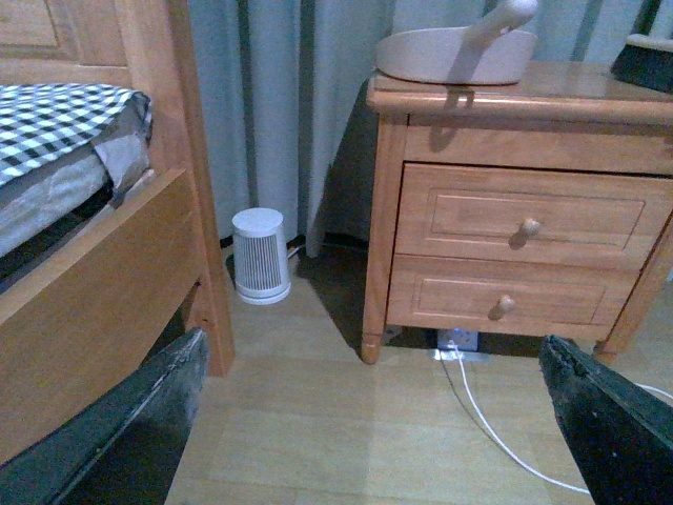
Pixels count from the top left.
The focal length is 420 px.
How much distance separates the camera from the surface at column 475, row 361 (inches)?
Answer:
32.5 inches.
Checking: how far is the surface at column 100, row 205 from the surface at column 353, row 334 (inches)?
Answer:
Somewhere around 23.0 inches.
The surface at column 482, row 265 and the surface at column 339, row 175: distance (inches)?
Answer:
About 17.6 inches.
